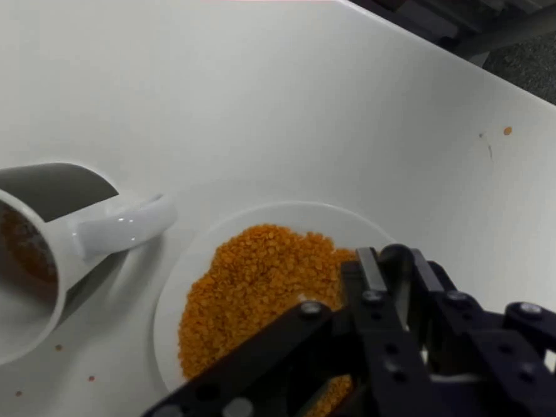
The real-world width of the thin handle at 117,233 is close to 0.7 inches.
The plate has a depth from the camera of 11.4 inches.
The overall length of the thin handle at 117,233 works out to 2.2 inches.
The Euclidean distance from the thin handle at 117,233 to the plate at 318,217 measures 5.1 inches.
